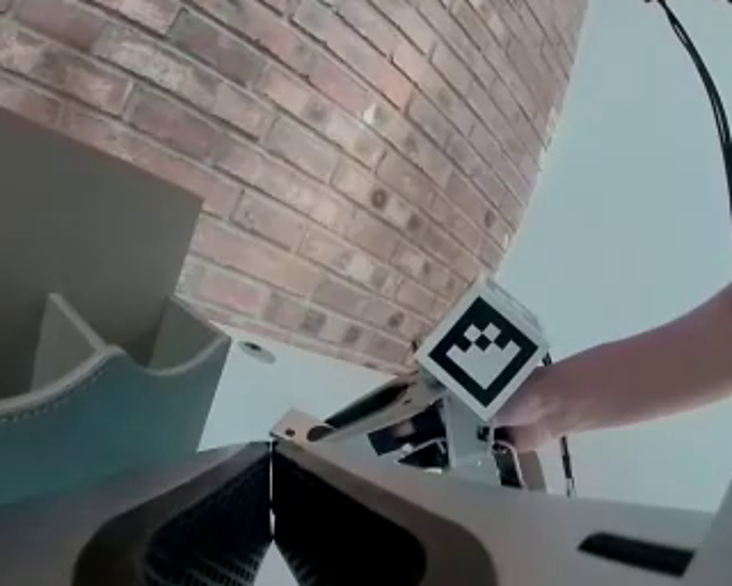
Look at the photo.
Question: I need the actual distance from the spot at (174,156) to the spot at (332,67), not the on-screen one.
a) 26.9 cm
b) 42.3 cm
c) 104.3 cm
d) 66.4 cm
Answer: a)

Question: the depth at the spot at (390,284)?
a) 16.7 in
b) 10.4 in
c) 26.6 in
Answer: c)

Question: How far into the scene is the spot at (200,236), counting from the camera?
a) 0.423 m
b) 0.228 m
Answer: a)

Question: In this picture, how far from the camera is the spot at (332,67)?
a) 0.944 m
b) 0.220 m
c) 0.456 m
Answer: c)

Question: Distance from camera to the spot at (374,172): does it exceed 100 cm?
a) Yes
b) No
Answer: b)

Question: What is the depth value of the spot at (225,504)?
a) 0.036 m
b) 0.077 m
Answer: b)

